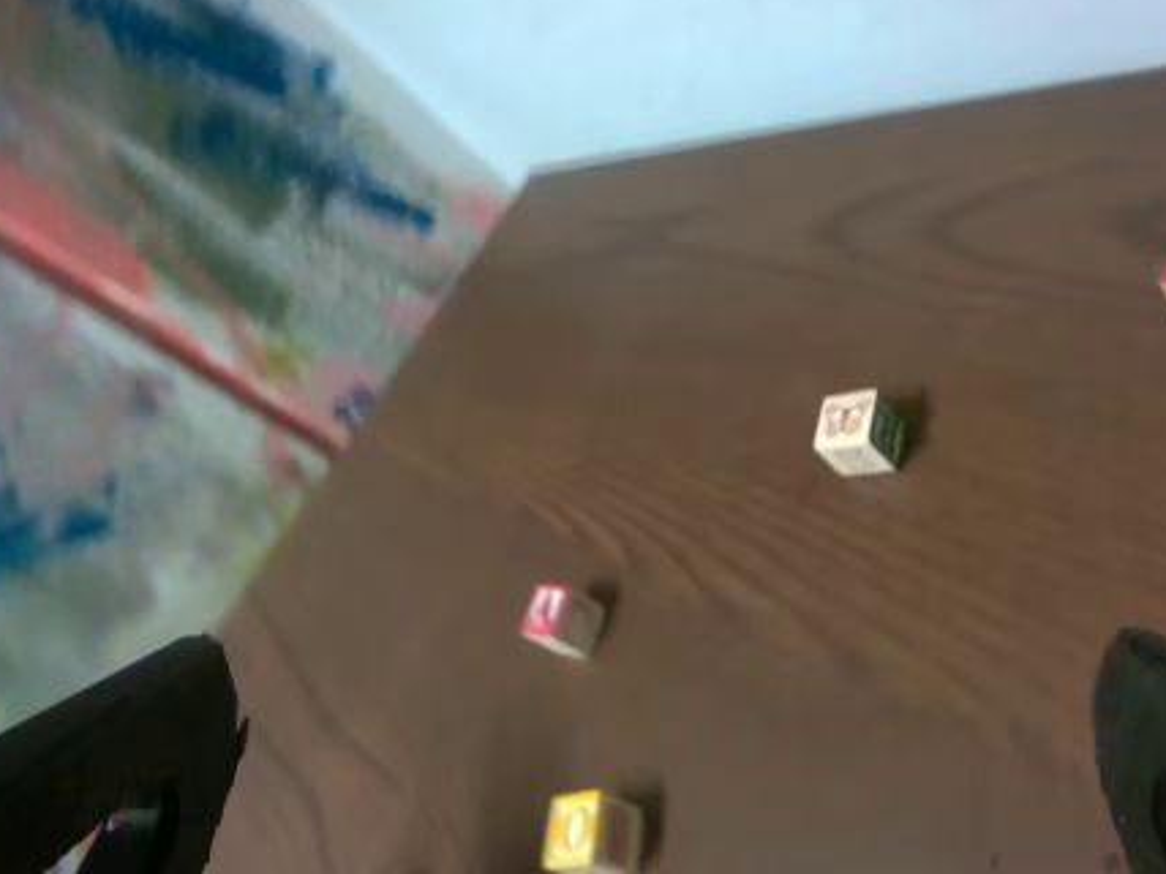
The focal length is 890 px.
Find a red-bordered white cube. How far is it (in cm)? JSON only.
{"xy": [565, 616], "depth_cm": 48.4}
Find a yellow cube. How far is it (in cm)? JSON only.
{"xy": [595, 820], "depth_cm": 38.3}
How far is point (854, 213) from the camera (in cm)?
55.5
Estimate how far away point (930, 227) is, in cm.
50.1
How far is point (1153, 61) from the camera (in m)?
0.48
